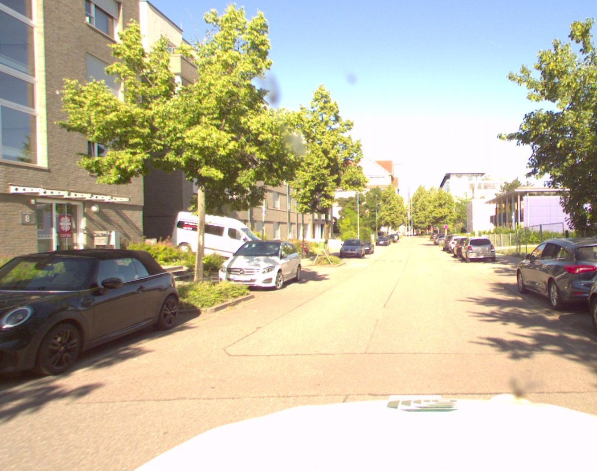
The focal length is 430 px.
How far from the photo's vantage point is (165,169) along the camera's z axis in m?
12.8

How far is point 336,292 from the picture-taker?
12912mm

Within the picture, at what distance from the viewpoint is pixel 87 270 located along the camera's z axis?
348 inches

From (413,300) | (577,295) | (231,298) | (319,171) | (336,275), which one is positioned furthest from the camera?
(319,171)

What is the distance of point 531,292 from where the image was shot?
10.3m

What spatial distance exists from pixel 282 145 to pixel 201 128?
2.36 metres

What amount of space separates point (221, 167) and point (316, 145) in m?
12.6

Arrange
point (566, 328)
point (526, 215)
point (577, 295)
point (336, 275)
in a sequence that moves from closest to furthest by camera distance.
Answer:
point (566, 328) < point (577, 295) < point (336, 275) < point (526, 215)

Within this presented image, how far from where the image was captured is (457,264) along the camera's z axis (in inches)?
886

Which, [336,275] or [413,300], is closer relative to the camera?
[413,300]

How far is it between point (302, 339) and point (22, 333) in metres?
3.32

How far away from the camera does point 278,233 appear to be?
4784 cm

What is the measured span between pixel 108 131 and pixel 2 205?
6.44 metres

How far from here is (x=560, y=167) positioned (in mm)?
14138

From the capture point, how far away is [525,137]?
1537 cm

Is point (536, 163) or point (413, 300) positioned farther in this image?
point (536, 163)

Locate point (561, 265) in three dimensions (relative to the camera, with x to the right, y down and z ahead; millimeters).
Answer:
(5162, 589, 7545)

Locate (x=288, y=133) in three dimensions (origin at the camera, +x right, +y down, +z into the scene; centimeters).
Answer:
(-12, -236, 1049)

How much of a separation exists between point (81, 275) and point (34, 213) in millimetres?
10399

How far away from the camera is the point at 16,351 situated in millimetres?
5760

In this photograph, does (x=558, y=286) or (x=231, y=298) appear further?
(x=231, y=298)

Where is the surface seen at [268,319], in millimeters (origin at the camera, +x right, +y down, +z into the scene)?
(-475, 1636, 8995)

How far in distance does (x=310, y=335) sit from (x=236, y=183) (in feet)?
18.2
